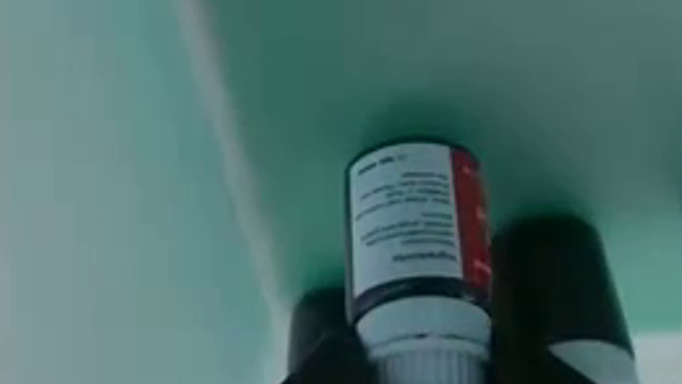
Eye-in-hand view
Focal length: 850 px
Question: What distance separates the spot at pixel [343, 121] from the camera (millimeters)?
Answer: Close to 115 mm.

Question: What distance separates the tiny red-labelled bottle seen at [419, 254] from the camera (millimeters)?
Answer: Close to 102 mm.

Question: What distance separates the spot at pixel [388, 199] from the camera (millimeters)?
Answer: Close to 108 mm.

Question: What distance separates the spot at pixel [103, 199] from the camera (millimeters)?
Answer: Close to 126 mm.

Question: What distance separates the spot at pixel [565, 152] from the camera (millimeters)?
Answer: Close to 118 mm.

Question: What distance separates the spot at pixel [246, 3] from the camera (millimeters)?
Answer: Close to 103 mm.

